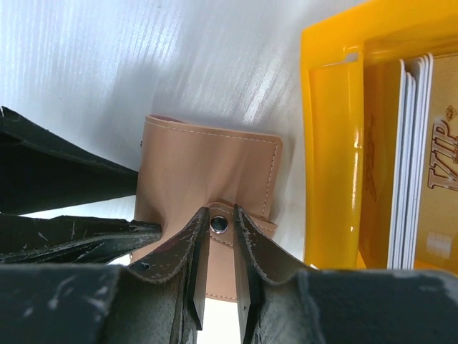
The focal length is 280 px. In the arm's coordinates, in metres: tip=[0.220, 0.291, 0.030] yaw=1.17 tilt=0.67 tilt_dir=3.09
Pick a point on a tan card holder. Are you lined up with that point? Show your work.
Tan card holder: pixel (195, 166)
Where the gripper would land if lowered straight down: (223, 210)
Gap right in the image ≈ -0.016 m
Gap up in the image ≈ 0.024 m
Image right, in the arm's axes = (cos(yaw), sin(yaw)) = (cos(1.17), sin(1.17)) = (0.390, 0.921)
Image up, in the arm's axes = (-sin(yaw), cos(yaw)) = (-0.921, 0.390)
Move = gap right × image right + gap up × image up = -0.016 × (0.390, 0.921) + 0.024 × (-0.921, 0.390) = (-0.028, -0.005) m
New position = tip + move = (0.220, 0.291) + (-0.028, -0.005) = (0.192, 0.286) m
Length of the move = √((-0.028)² + (-0.005)²) = 0.028 m
Lined up (within 0.02 m)? 0.028 ≥ 0.02, so no
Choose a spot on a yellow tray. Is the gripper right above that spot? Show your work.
Yellow tray: pixel (377, 31)
Where the gripper would land if lowered straight down: (223, 210)
Gap right in the image ≈ 0.058 m
Gap up in the image ≈ 0.078 m
Image right, in the arm's axes = (cos(yaw), sin(yaw)) = (cos(1.17), sin(1.17)) = (0.390, 0.921)
Image up, in the arm's axes = (-sin(yaw), cos(yaw)) = (-0.921, 0.390)
Move = gap right × image right + gap up × image up = 0.058 × (0.390, 0.921) + 0.078 × (-0.921, 0.390) = (-0.049, 0.084) m
New position = tip + move = (0.220, 0.291) + (-0.049, 0.084) = (0.171, 0.375) m
Length of the move = √((-0.049)² + 0.084²) = 0.097 m
Lined up (within 0.02 m)? 0.097 ≥ 0.02, so no
